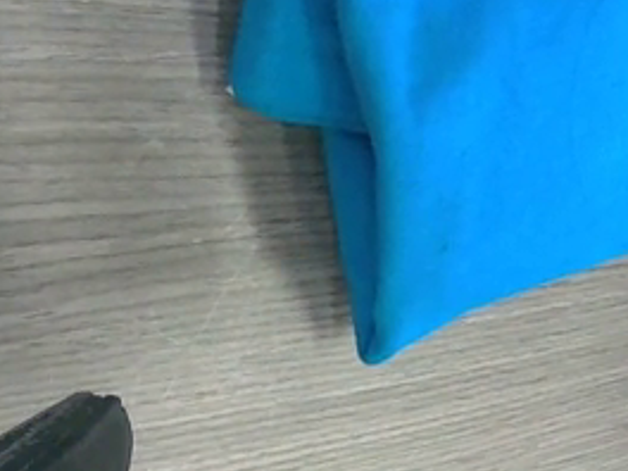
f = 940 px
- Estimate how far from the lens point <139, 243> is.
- 7.7in
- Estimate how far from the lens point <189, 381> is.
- 8.1in
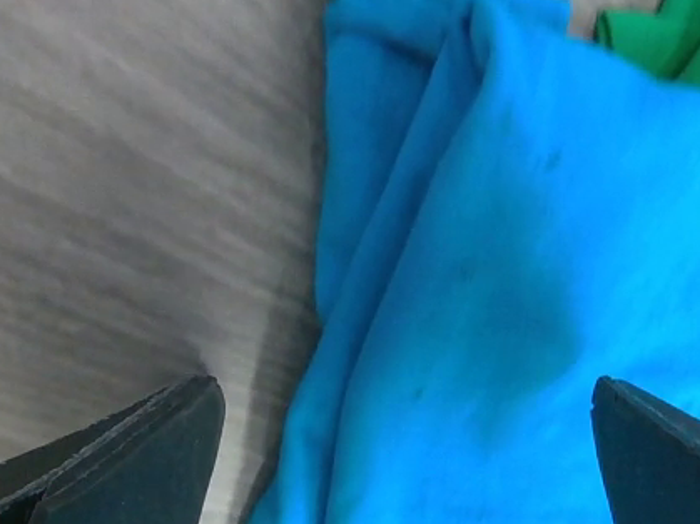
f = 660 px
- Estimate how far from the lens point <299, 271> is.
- 6.4in
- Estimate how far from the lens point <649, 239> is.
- 6.2in
